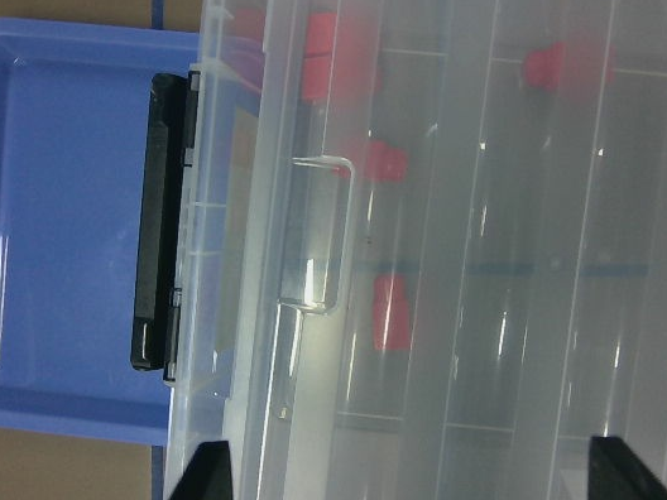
the spot at pixel (68, 322)–the spot at pixel (10, 70) distance (cm) = 21.7
the spot at pixel (36, 131) to the spot at pixel (37, 288) straight line (cm) = 13.2
range to the spot at pixel (38, 119) (cm) = 50.2
depth reading for the spot at pixel (10, 70) (cm) = 49.8
the spot at pixel (37, 288) camera range (cm) = 51.1
